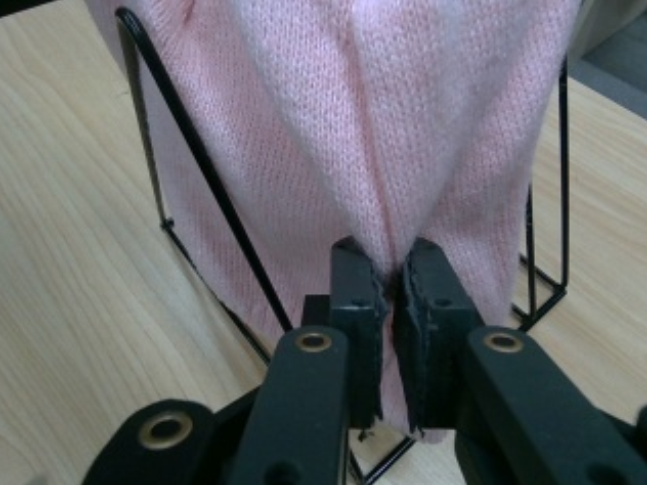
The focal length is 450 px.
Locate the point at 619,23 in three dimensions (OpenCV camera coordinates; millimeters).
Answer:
(967, -717, 1397)

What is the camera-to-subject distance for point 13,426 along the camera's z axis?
220mm

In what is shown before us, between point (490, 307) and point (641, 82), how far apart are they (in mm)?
1539

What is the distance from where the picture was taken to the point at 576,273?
0.862ft

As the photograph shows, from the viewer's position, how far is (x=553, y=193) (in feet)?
0.978

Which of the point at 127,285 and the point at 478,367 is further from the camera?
the point at 127,285

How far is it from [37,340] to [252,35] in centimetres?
23.0

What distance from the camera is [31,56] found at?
38.7cm

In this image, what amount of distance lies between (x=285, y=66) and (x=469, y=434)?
0.241ft

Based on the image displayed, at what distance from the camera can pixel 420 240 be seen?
10.7 cm

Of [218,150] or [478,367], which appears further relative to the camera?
[218,150]

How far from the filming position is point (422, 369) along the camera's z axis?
0.256 ft

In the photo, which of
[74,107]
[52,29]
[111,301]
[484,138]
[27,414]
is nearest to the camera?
[484,138]

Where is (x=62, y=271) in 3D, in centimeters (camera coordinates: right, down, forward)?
(-15.3, 1.7, 26.8)

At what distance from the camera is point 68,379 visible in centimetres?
23.2

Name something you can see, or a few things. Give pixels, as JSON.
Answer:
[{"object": "black wire rack", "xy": [230, 213]}]

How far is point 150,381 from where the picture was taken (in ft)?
0.756

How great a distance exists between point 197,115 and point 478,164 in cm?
6.4
